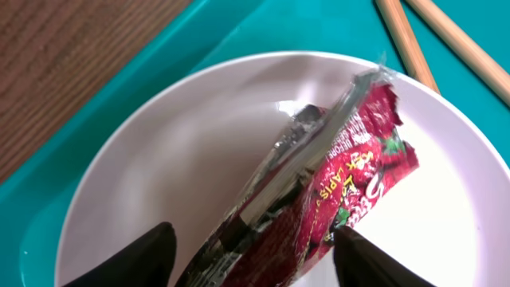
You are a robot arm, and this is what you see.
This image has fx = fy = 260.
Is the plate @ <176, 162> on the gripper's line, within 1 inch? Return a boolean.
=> False
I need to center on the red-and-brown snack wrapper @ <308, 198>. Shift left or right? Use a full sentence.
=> The red-and-brown snack wrapper @ <308, 198> is positioned to the gripper's right.
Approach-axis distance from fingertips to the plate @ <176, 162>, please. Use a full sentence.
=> For the fingertips to be even with the plate @ <176, 162>, the arm must advance 2.6 centimetres.
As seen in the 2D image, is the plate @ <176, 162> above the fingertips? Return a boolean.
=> True.
